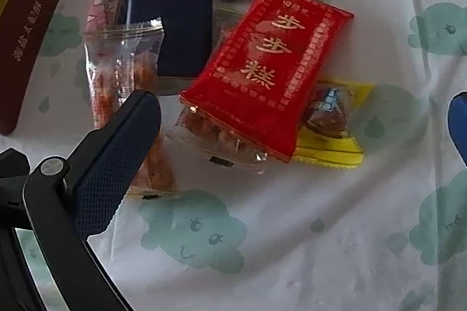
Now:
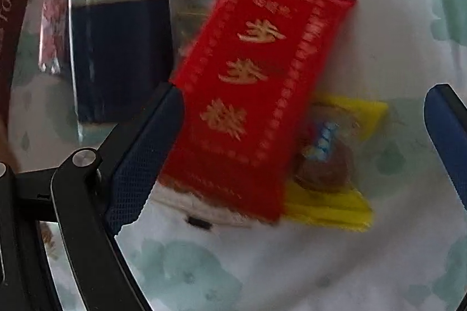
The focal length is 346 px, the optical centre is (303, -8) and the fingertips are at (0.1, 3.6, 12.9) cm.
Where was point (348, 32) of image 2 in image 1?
[347, 35]
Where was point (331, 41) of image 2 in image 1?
[335, 39]
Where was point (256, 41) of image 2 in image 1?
[284, 28]
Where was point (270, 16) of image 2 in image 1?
[295, 13]
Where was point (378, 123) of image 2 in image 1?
[367, 98]
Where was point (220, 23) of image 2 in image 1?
[258, 12]
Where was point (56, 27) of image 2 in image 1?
[108, 4]
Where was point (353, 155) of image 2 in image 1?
[349, 114]
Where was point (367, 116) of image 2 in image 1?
[359, 91]
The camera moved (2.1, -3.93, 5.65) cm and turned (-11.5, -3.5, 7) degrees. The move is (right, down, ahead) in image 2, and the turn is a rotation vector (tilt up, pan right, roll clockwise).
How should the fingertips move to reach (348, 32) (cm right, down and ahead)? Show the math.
Same point in image 1: (347, 35)
Lens distortion: small
Corrected for the turn = (347, 35) rotated by (11.5, 3.5, -7) degrees = (369, -42)
Parallax in y = -42 - 32 = -74 px
Pixels from centre = -42 - (-8) = -34 px
Depth = (focal length * move down - pixels from centre * move ahead) / parallax = (346 * (-3.93) - (-34) * 5.65) / (-74) = (-1359.78 - (-192.1)) / (-74) = -1167.68 / (-74) = 15.8 cm
Right of the camera = (x - centre x) * depth / focal length = (348 - 303) * 15.8 / 346 = 2.1 cm
Down from the camera = (y - centre y) * depth / focal length = (32 - (-8)) * 15.8 / 346 = 1.8 cm
From the fingertips = (right, down, depth) - fingertips = (2.1, 1.8, 15.8) - (0.1, 3.6, 12.9) = (2.0, -1.8, 2.9) cm
Between the fingers? no
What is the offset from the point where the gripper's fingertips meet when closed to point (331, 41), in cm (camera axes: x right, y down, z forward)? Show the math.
Same point in image 1: (335, 39)
Lens distortion: small
Corrected for the turn = (335, 39) rotated by (11.5, 3.5, -7) degrees = (357, -36)
Parallax in y = -36 - 41 = -77 px
Pixels from centre = -36 - (-8) = -28 px
Depth = (focal length * move down - pixels from centre * move ahead) / parallax = (346 * (-3.93) - (-28) * 5.65) / (-77) = (-1359.78 - (-158.2)) / (-77) = -1201.58 / (-77) = 15.6 cm
Right of the camera = (x - centre x) * depth / focal length = (331 - 303) * 15.6 / 346 = 1.3 cm
Down from the camera = (y - centre y) * depth / focal length = (41 - (-8)) * 15.6 / 346 = 2.2 cm
From the fingertips = (right, down, depth) - fingertips = (1.3, 2.2, 15.6) - (0.1, 3.6, 12.9) = (1.2, -1.4, 2.7) cm
Between the fingers? no
